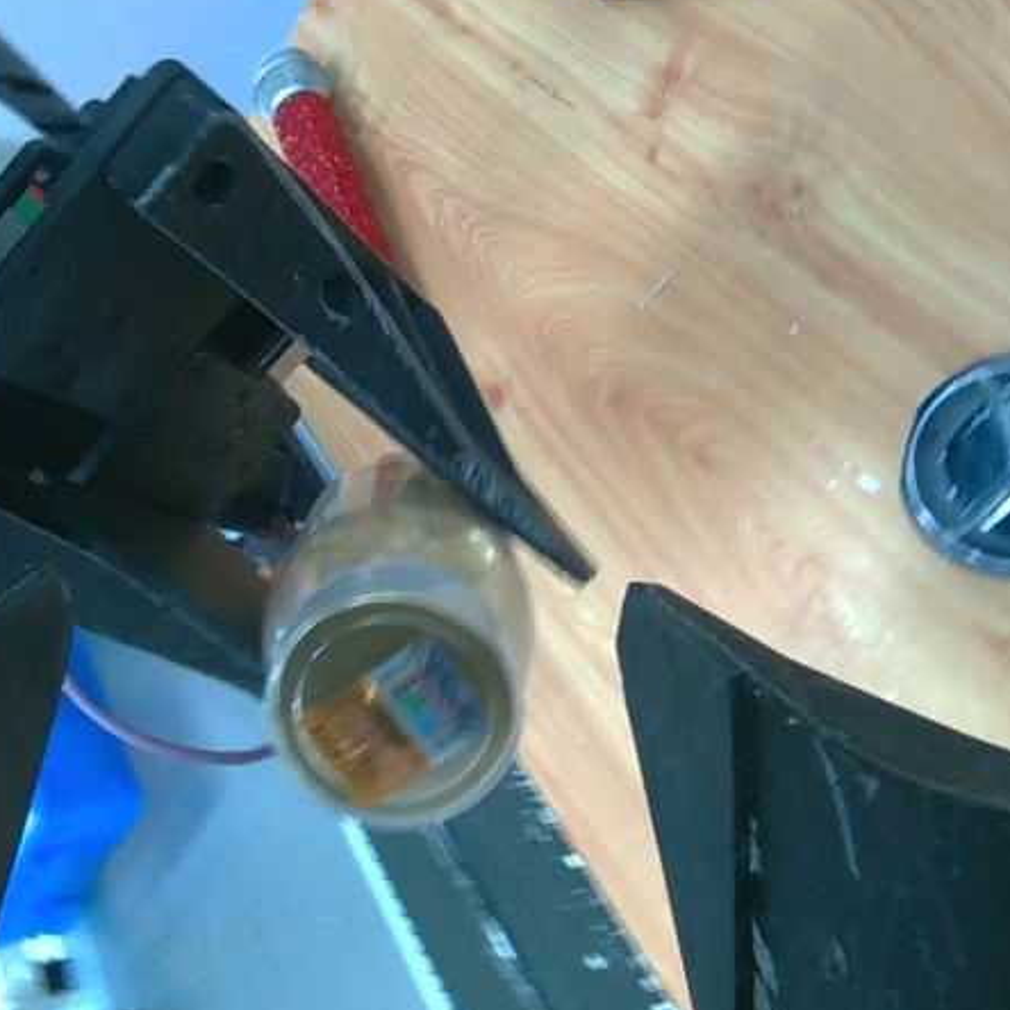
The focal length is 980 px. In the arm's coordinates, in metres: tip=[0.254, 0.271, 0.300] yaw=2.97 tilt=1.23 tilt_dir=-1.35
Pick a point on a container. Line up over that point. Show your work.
Container: at (399, 628)
Going straight down, the gripper lands at: (375, 594)
Gap right in the picture ≈ 0.004 m
Gap up in the picture ≈ -0.005 m
Picture right, in the arm's axes = (cos(yaw), sin(yaw)) = (cos(2.97), sin(2.97)) = (-0.985, 0.171)
Picture up, in the arm's axes = (-sin(yaw), cos(yaw)) = (-0.171, -0.985)
Move = gap right · picture right + gap up · picture up = 0.004 · (-0.985, 0.171) + (-0.005) · (-0.171, -0.985) = (-0.003, 0.006) m
Goal = tip + move = (0.254, 0.271) + (-0.003, 0.006) = (0.251, 0.277) m
Distance to move = √((-0.003)² + 0.006²) = 0.007 m
Already lined up (within 0.02 m)? 0.007 < 0.02, so yes
